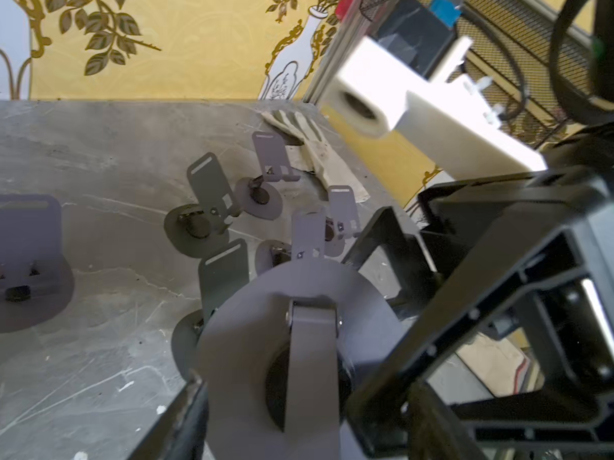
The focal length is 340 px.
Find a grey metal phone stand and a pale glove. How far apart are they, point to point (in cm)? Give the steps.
Grey metal phone stand: at (194, 224), depth ≈ 45.7 cm
Pale glove: at (333, 171), depth ≈ 67.9 cm
Gap in the image plane ≈ 22.7 cm
Depth gap = 67.9 - 45.7 = 22.2 cm
Straight-line distance = √(gap in the image plane² + depth gap²) = √(22.7² + 22.2²) = 31.8 cm
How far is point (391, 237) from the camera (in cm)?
18.1
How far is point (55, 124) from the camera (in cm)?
45.7
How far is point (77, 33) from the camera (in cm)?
46.6
